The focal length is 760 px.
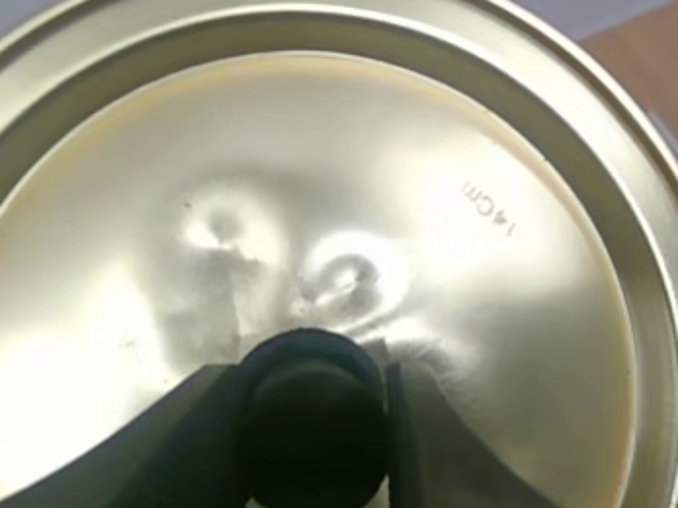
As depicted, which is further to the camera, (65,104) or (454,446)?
(65,104)

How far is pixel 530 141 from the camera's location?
0.15 m

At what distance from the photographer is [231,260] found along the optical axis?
0.15 m

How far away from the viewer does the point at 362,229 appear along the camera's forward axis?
150mm

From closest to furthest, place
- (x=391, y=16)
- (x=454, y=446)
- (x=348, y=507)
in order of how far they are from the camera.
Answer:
1. (x=454, y=446)
2. (x=348, y=507)
3. (x=391, y=16)

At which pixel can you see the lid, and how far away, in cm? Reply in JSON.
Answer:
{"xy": [268, 268], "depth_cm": 15.0}

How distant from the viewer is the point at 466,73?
146mm

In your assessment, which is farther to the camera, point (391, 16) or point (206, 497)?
point (391, 16)

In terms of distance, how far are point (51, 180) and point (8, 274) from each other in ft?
0.07

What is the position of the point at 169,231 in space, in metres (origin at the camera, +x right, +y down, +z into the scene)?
(-0.033, -0.005, 0.150)

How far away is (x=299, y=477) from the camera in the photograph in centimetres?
12.0

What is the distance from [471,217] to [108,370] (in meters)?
0.08

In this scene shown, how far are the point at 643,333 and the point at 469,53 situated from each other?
0.07 m

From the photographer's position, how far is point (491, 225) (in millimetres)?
150

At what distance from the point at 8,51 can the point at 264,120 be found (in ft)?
0.16

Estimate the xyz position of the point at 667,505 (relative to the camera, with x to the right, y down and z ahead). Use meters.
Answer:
(0.063, 0.048, 0.144)

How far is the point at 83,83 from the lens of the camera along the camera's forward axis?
0.475 ft

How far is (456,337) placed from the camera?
150 mm

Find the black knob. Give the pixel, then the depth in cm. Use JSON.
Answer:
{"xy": [315, 424], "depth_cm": 11.9}
